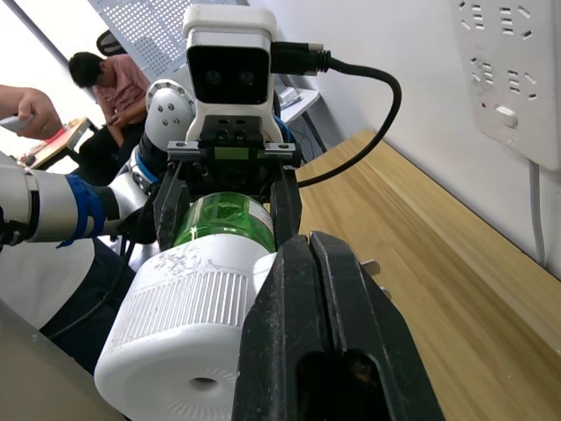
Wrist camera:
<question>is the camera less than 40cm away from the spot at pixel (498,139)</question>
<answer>Yes.</answer>
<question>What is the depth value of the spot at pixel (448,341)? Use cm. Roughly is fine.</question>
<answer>Approximately 37cm.</answer>
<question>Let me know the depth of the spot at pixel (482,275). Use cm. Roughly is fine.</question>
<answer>Approximately 40cm.</answer>
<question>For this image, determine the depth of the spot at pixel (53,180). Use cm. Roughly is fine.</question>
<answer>Approximately 32cm.</answer>
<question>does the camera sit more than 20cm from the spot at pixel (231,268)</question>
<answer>No.</answer>
